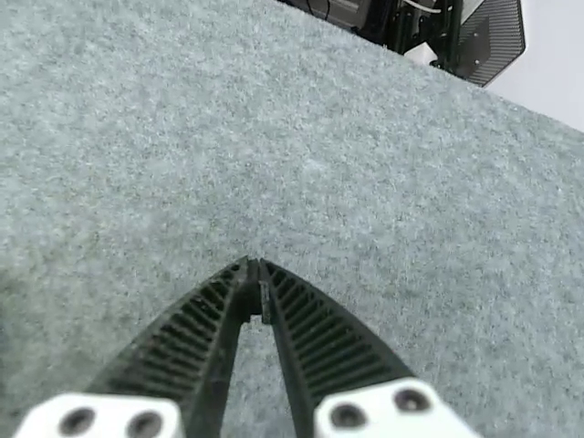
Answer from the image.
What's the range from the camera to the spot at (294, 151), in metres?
Maybe 0.240 metres.
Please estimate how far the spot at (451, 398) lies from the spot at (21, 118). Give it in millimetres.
Close to 258 millimetres.
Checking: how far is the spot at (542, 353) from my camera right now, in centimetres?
I'd say 23.2 centimetres.
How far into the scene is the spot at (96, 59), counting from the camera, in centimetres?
The depth is 22.9 centimetres.
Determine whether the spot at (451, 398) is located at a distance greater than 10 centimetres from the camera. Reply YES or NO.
YES
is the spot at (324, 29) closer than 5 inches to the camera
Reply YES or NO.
NO
